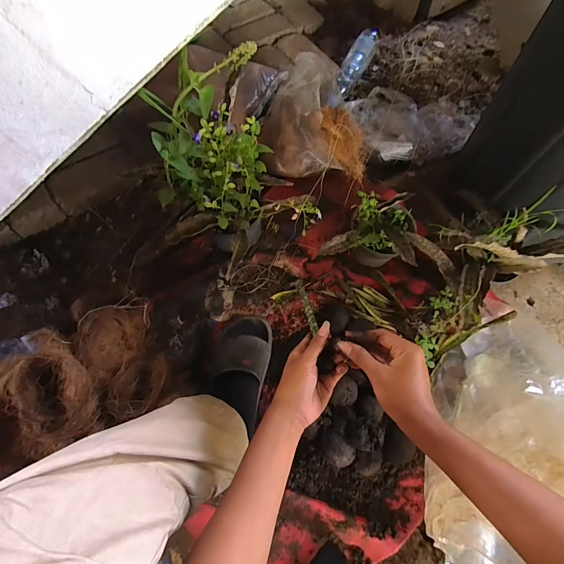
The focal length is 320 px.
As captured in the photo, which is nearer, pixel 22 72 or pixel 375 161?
pixel 22 72

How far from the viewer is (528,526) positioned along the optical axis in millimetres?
253

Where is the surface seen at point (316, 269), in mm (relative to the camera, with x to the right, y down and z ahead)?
(78, -27, 732)

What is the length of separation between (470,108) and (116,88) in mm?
967

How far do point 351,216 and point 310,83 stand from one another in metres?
0.283

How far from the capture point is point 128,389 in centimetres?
50.8

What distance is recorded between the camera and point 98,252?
77.2cm

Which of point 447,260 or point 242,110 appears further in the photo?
point 242,110

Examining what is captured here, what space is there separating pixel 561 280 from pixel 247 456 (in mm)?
812

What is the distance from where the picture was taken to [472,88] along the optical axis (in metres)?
0.994

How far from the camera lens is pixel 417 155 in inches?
33.22

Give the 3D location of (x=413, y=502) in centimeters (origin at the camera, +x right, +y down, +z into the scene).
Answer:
(23.2, 39.0, 56.8)

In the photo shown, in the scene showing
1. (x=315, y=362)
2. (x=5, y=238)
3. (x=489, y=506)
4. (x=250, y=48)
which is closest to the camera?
(x=489, y=506)

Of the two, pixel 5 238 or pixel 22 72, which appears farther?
pixel 5 238

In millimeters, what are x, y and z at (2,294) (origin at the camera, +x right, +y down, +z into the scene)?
(-605, 28, 698)

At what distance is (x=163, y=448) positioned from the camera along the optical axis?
1.168ft

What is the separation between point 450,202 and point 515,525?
72.8 cm

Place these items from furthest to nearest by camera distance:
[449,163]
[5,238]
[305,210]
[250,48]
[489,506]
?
1. [449,163]
2. [5,238]
3. [305,210]
4. [250,48]
5. [489,506]

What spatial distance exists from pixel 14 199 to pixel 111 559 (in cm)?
45.7

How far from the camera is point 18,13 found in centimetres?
37.6

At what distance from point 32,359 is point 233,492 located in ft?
1.180

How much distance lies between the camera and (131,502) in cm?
29.0

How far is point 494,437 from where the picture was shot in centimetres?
43.8
